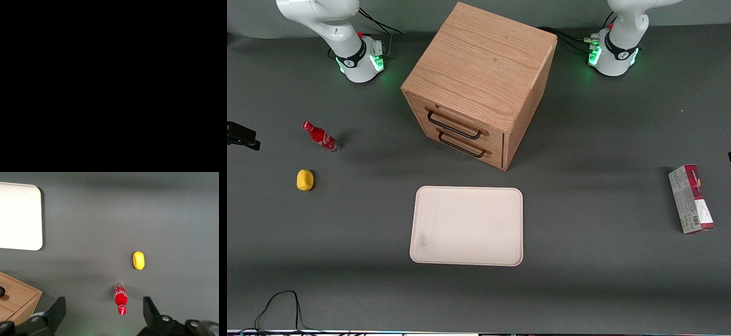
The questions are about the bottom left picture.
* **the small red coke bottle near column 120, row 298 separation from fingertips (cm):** 36.2
